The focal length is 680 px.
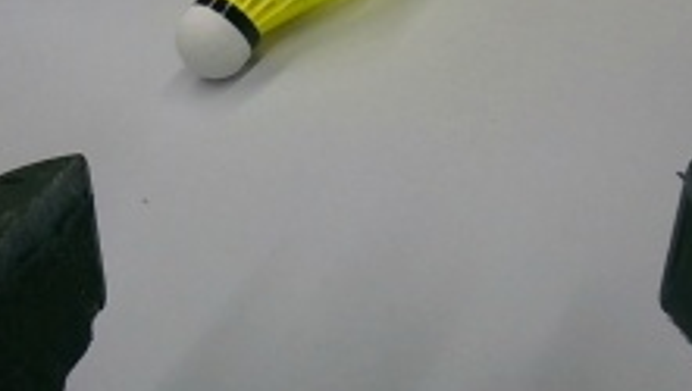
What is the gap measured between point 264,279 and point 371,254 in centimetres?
2.8

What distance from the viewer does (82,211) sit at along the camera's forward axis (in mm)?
94

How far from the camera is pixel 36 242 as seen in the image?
8.1 centimetres

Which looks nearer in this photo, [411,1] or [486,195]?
[486,195]

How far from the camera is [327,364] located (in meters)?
0.15

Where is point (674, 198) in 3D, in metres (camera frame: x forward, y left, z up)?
(0.170, -0.082, -0.001)

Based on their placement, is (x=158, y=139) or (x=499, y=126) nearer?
(x=499, y=126)

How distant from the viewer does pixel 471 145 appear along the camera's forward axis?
0.20 meters

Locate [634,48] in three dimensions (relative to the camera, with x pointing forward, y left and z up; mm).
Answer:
(217, -91, 47)

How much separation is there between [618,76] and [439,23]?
0.222 feet

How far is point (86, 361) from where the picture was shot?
0.17m

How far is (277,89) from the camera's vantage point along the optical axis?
9.31 inches

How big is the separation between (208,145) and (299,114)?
1.24 inches

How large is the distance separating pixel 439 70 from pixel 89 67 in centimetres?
14.2

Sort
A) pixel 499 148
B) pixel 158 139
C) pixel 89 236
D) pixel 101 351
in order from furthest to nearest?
pixel 158 139
pixel 499 148
pixel 101 351
pixel 89 236

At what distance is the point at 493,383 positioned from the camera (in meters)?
0.14

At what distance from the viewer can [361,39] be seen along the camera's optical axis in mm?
249

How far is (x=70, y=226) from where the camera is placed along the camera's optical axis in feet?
0.30

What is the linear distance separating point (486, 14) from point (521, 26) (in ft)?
0.05

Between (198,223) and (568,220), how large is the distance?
0.333 ft

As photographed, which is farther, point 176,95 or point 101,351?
point 176,95

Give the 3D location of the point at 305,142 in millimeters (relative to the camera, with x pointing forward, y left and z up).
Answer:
(213, 13, 17)

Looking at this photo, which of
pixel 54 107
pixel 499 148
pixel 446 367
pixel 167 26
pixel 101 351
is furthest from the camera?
pixel 167 26
